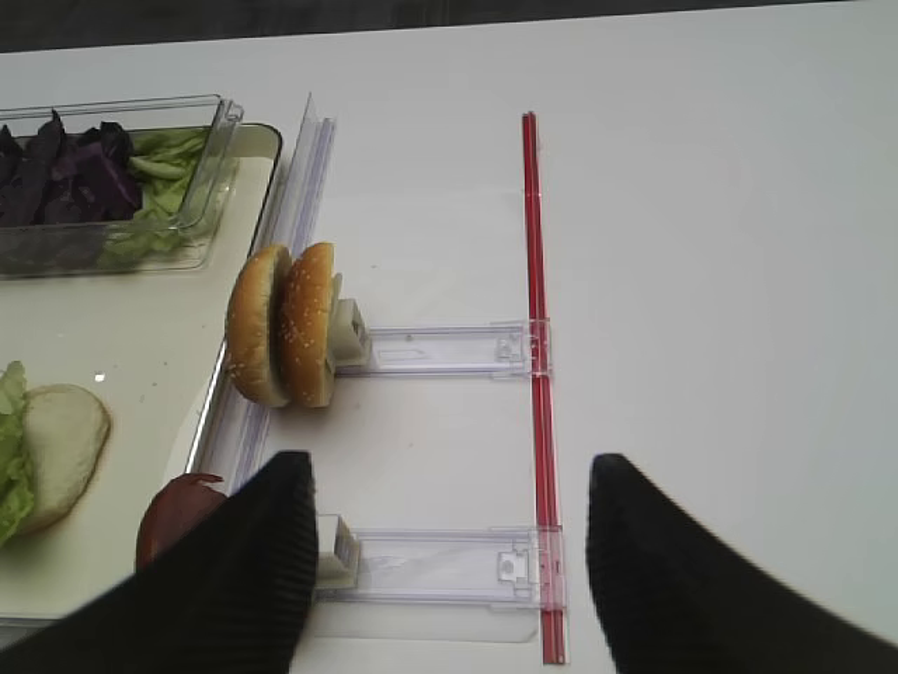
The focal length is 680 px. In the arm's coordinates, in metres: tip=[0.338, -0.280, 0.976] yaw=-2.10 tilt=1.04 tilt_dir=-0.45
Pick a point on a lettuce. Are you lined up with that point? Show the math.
Lettuce: pixel (17, 497)
Spot straight below the gripper: below the picture
Offset right in the picture ≈ -0.241 m
Offset up in the picture ≈ 0.091 m
Picture right, in the arm's axes = (cos(yaw), sin(yaw)) = (cos(-2.10), sin(-2.10)) = (-0.505, -0.863)
Picture up, in the arm's axes = (-sin(yaw), cos(yaw)) = (0.863, -0.505)
Move = offset right × picture right + offset up × picture up = -0.241 × (-0.505, -0.863) + 0.091 × (0.863, -0.505) = (0.200, 0.162) m
Goal = tip + move = (0.338, -0.280) + (0.200, 0.162) = (0.538, -0.118) m
Distance to move = √(0.200² + 0.162²) = 0.257 m
Lined up (within 0.02 m)? 0.257 ≥ 0.02, so no
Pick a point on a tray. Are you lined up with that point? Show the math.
Tray: pixel (135, 337)
Spot straight below the gripper: below the picture
Offset right in the picture ≈ -0.230 m
Offset up in the picture ≈ 0.211 m
Picture right, in the arm's axes = (cos(yaw), sin(yaw)) = (cos(-2.10), sin(-2.10)) = (-0.505, -0.863)
Picture up, in the arm's axes = (-sin(yaw), cos(yaw)) = (0.863, -0.505)
Move = offset right × picture right + offset up × picture up = -0.230 × (-0.505, -0.863) + 0.211 × (0.863, -0.505) = (0.298, 0.092) m
Goal = tip + move = (0.338, -0.280) + (0.298, 0.092) = (0.636, -0.188) m
Distance to move = √(0.298² + 0.092²) = 0.312 m
Lined up (within 0.02 m)? 0.312 ≥ 0.02, so no
